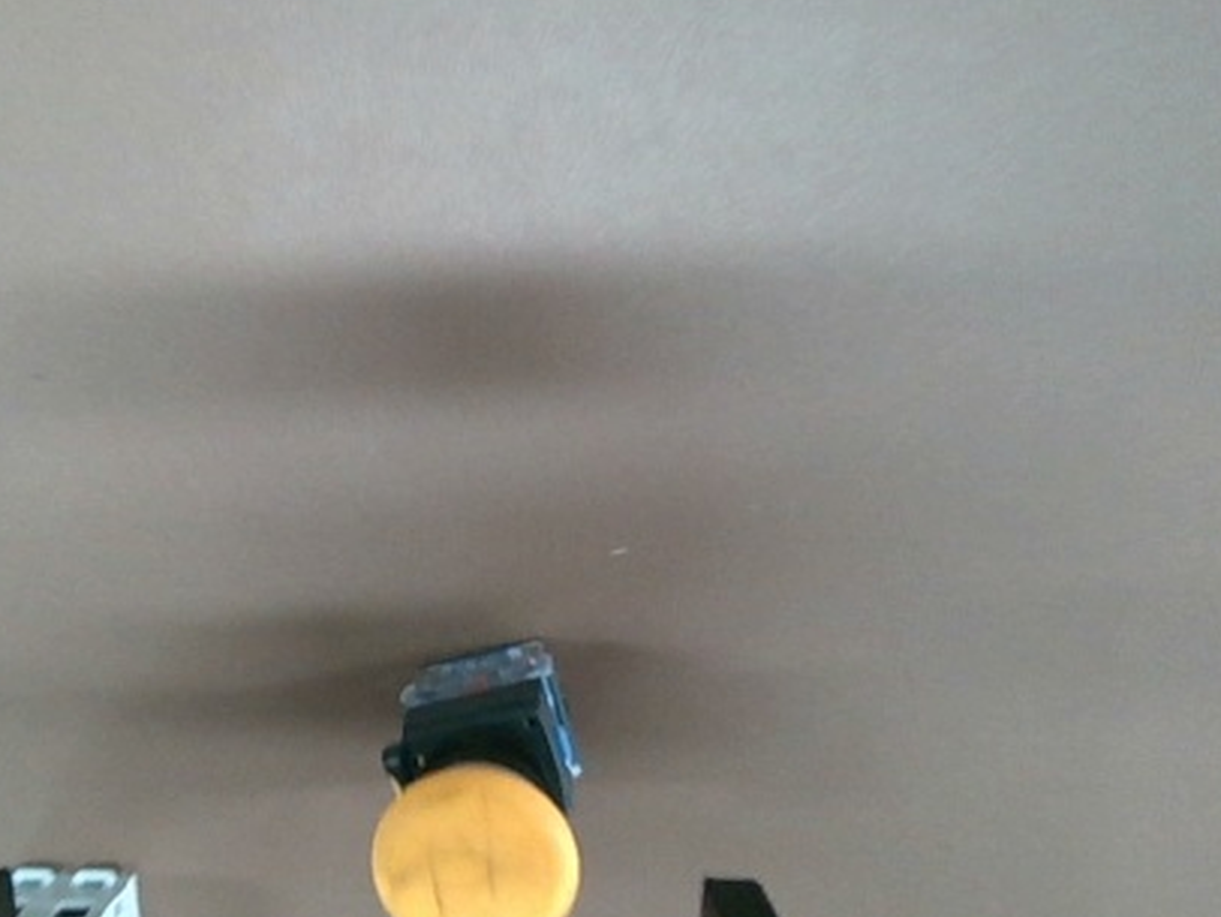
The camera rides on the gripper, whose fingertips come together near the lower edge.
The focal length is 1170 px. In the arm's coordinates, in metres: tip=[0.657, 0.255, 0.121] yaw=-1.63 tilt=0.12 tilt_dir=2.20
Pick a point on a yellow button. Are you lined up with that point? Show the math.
Yellow button: pixel (476, 855)
Going straight down, the gripper lands at: (443, 630)
Gap right in the picture: about 0.012 m
Gap up in the picture: about -0.019 m
Picture right, in the arm's axes = (cos(yaw), sin(yaw)) = (cos(-1.63), sin(-1.63)) = (-0.059, -0.998)
Picture up, in the arm's axes = (-sin(yaw), cos(yaw)) = (0.998, -0.059)
Move = gap right * picture right + gap up * picture up = 0.012 * (-0.059, -0.998) + (-0.019) * (0.998, -0.059) = (-0.020, -0.011) m
New position = tip + move = (0.657, 0.255) + (-0.020, -0.011) = (0.637, 0.244) m
Distance to move = sqrt((-0.020)^2 + (-0.011)^2) = 0.023 m
Lined up (within 0.02 m)? 0.023 >= 0.02, so no
